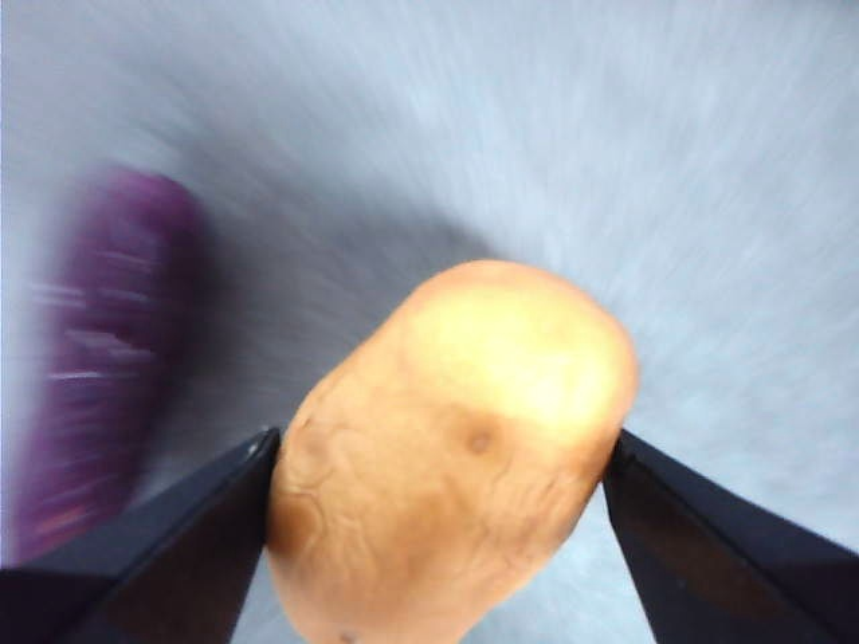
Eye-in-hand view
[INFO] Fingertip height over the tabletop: 6.3 cm
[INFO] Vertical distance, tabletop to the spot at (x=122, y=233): 3.4 cm
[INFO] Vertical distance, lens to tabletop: 19.6 cm
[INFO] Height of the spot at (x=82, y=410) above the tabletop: 3.3 cm
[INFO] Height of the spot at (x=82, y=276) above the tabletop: 3.9 cm
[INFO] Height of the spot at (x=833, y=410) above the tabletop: 0.0 cm
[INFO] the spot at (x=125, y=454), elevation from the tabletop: 1.7 cm
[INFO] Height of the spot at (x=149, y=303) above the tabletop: 2.8 cm
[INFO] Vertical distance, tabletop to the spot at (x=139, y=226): 3.2 cm
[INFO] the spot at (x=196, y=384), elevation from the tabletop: 0.0 cm
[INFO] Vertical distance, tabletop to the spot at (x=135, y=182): 3.0 cm
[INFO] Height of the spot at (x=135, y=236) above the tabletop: 3.2 cm
